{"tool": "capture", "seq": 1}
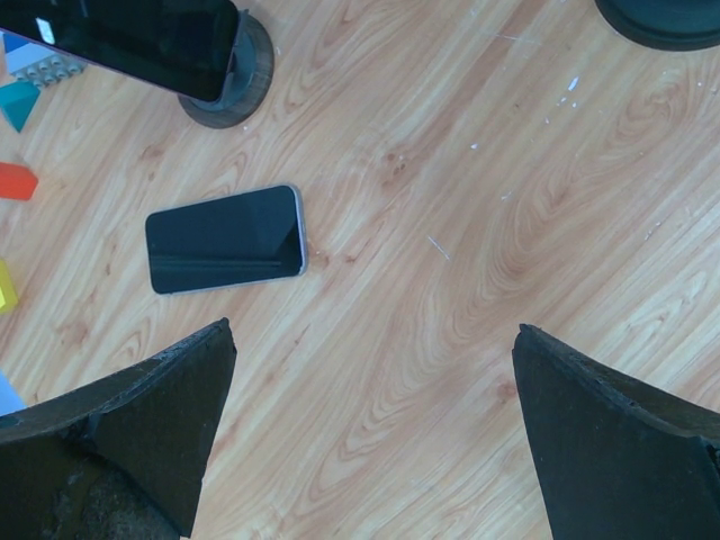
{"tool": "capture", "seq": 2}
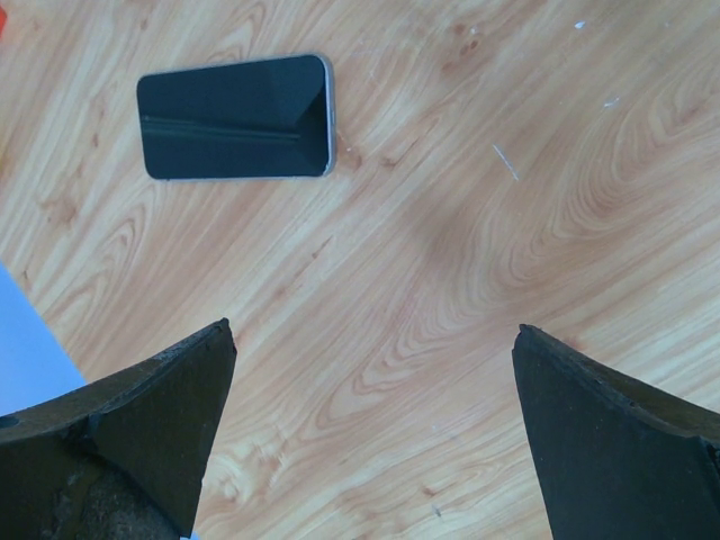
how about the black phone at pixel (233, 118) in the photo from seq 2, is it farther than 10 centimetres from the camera yep
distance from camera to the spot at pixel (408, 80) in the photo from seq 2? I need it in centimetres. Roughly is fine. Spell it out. twenty-seven centimetres
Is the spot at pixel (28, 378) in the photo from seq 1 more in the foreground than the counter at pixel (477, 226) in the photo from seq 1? nope
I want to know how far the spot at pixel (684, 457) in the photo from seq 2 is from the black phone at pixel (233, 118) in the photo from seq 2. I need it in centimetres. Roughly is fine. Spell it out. thirty centimetres
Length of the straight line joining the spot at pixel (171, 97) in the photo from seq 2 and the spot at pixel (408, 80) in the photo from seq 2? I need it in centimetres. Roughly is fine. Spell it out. sixteen centimetres
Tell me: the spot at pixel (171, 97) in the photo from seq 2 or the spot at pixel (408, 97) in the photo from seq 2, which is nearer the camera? the spot at pixel (408, 97) in the photo from seq 2
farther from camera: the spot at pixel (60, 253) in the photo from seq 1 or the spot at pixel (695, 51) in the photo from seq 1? the spot at pixel (60, 253) in the photo from seq 1
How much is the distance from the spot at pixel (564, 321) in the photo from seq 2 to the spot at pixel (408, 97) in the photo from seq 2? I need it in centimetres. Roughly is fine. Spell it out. fifteen centimetres
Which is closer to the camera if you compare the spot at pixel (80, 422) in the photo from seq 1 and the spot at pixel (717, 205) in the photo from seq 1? the spot at pixel (80, 422) in the photo from seq 1
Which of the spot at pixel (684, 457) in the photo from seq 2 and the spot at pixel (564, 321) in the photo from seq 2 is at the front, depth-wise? the spot at pixel (684, 457) in the photo from seq 2
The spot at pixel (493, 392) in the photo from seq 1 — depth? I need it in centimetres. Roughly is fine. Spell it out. thirty-two centimetres
